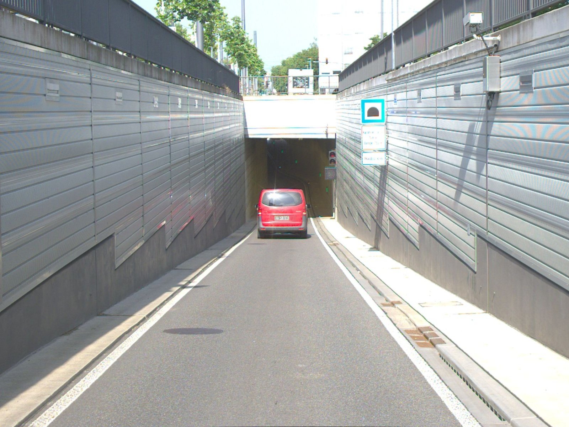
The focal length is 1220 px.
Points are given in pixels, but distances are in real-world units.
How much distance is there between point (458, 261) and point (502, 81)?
5.46 metres

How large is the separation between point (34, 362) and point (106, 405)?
85.6 inches

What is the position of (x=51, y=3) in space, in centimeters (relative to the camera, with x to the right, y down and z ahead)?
(-251, -224, 1312)

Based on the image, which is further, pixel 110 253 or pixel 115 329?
pixel 110 253

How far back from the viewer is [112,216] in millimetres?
15602

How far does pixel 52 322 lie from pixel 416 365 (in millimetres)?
3583

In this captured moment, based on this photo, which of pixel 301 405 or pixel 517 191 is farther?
pixel 517 191

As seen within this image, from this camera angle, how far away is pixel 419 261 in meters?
25.2

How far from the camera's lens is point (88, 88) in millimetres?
14046

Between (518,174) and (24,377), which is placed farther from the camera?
(518,174)

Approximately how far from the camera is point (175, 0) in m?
39.8

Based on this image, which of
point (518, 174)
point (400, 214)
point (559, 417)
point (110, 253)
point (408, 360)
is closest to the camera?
point (559, 417)

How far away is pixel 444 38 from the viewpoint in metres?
22.1

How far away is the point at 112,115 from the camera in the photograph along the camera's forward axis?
15.8 metres

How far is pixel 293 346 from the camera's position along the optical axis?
12479mm

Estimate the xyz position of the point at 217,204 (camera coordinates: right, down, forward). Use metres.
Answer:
(-1.94, -0.26, 35.15)

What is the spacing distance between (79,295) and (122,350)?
146 centimetres

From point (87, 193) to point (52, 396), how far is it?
4.95m

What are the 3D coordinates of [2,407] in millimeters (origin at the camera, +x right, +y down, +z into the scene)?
(-2007, 1372, 8704)

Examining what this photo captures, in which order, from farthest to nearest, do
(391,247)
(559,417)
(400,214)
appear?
(391,247) → (400,214) → (559,417)

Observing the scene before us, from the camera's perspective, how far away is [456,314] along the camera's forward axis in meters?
15.4

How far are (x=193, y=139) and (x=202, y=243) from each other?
10.4 ft

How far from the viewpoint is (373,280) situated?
864 inches
